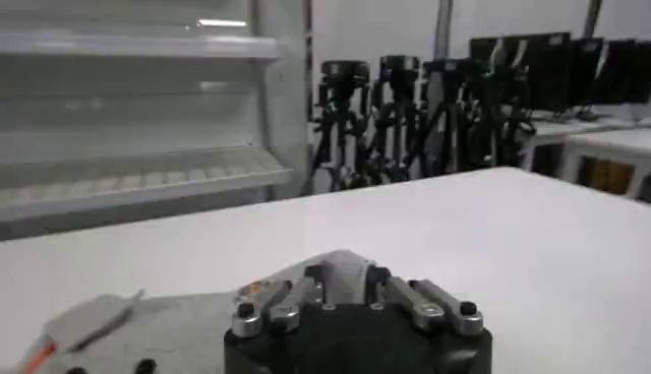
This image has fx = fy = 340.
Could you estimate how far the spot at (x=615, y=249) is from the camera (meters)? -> 0.468 m.
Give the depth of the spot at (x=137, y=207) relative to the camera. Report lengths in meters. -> 1.197 m.
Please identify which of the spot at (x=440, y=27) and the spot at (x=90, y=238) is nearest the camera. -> The spot at (x=90, y=238).
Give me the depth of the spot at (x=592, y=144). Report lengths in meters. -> 1.272 m.
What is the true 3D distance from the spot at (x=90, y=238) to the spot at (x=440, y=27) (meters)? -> 1.897 m.
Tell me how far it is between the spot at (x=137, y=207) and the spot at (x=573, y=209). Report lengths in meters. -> 1.272 m.
